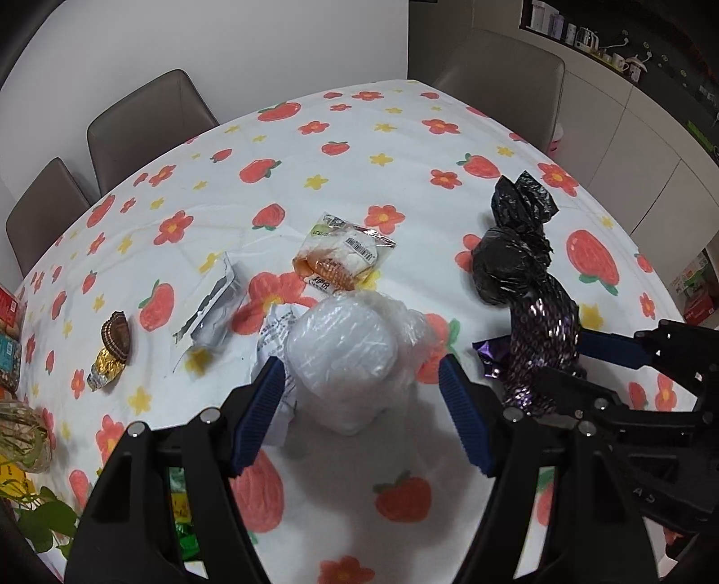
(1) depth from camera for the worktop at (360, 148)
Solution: 12.1 inches.
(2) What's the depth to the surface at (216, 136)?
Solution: 14.6 inches.
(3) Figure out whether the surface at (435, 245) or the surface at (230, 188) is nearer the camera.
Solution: The surface at (435, 245).
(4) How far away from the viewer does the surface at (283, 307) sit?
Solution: 6.4 inches.
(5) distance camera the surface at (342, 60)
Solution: 30.2 inches.
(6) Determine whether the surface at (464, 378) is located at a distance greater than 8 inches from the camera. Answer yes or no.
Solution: No.
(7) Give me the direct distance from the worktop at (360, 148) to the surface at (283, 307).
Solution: 9.4 inches.
